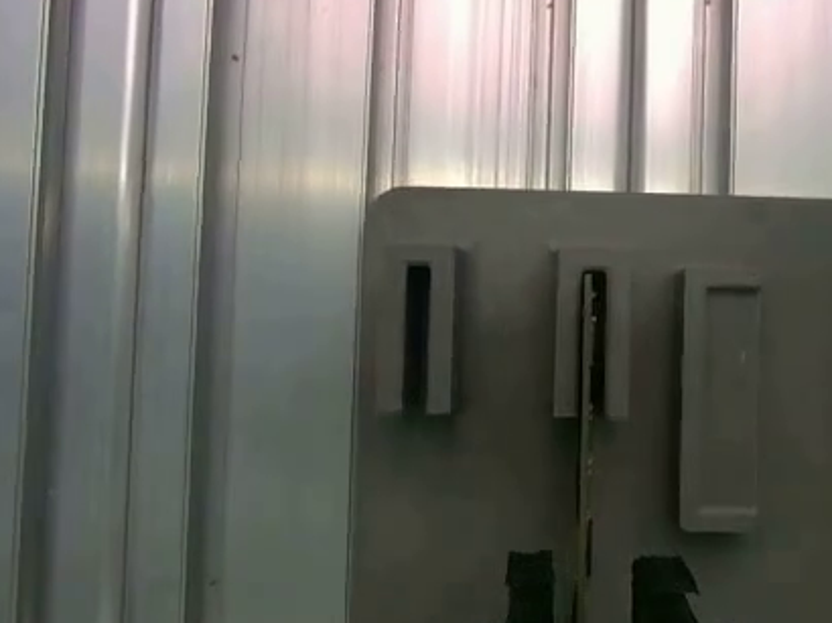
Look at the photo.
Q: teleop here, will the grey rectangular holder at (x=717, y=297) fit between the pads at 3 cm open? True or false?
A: True
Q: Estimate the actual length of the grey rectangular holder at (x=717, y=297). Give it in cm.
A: 5.7 cm
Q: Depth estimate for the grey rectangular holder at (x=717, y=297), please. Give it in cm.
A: 17.9 cm
